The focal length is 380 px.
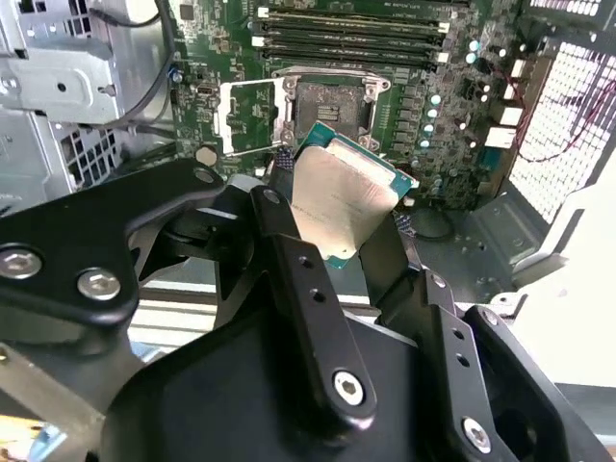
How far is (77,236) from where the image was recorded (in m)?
0.069

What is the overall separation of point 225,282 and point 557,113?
0.280m

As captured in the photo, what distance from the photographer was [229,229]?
0.104 m

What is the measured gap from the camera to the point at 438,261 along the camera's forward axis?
32.6 cm

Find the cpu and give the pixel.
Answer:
(339, 198)

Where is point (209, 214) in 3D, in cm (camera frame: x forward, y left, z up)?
(10.0, 2.5, 0.4)

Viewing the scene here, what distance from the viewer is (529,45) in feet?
0.995

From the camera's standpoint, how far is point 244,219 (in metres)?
0.105

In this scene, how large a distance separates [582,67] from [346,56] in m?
0.168

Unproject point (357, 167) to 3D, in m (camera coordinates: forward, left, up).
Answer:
(0.140, -0.019, 0.022)

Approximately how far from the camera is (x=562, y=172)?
0.262 m

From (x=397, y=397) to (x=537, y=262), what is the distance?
0.238m

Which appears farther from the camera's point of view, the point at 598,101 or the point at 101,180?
the point at 101,180

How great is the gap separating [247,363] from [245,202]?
0.186 ft

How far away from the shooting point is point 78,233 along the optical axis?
70 mm

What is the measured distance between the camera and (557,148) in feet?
0.882

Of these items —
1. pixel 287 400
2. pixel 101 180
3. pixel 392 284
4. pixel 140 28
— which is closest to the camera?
pixel 287 400

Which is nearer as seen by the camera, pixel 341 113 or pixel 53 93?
pixel 53 93
